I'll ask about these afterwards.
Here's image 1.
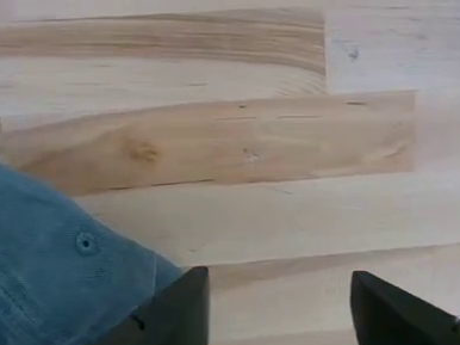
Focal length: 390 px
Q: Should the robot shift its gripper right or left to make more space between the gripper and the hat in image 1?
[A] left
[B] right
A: [B] right
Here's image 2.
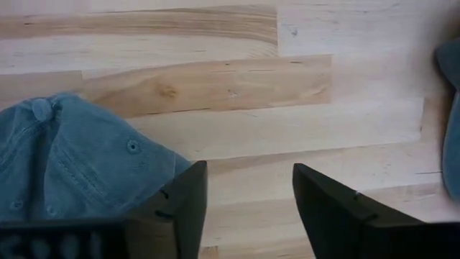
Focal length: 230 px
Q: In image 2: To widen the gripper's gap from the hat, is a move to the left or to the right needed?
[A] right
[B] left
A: [A] right
